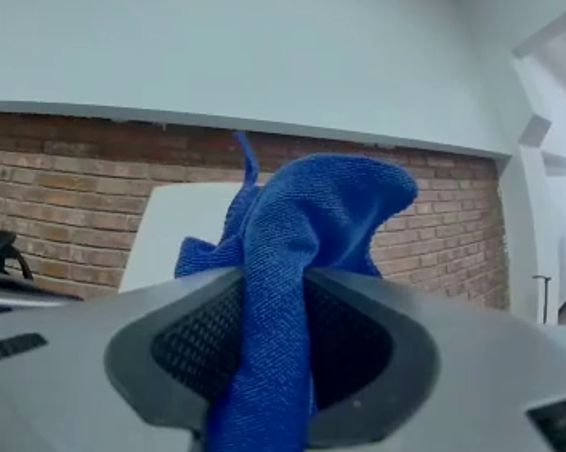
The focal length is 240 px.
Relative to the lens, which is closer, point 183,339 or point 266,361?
point 183,339

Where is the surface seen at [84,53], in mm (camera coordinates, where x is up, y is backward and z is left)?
(542, -541, 700)

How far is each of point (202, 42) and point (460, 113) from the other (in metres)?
1.346

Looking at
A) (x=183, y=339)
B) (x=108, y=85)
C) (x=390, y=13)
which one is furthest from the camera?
(x=390, y=13)

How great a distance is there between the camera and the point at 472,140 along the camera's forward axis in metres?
1.075

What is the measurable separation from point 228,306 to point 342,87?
3.130 feet

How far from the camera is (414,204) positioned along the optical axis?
1075 mm

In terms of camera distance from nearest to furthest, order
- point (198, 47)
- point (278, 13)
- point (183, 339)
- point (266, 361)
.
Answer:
point (183, 339) < point (266, 361) < point (198, 47) < point (278, 13)

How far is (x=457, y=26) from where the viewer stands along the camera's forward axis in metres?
1.188

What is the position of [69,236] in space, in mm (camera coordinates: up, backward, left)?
(-80, -672, 703)

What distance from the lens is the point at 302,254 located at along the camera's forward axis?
0.107m

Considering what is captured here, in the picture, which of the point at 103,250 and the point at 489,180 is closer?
the point at 103,250

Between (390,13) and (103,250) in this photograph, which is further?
(390,13)

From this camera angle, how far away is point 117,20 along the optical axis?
0.566 m

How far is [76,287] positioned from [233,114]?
0.782 metres

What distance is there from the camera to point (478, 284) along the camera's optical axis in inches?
47.81

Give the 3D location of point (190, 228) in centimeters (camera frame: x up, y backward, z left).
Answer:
(-0.3, -14.8, 5.7)

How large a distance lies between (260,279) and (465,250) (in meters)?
1.469

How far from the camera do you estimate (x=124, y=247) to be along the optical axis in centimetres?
72.9

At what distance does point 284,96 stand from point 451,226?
106.5 centimetres

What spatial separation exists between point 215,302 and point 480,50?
2255mm

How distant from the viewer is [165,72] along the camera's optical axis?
2.072 feet

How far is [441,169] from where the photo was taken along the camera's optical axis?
114.9 cm
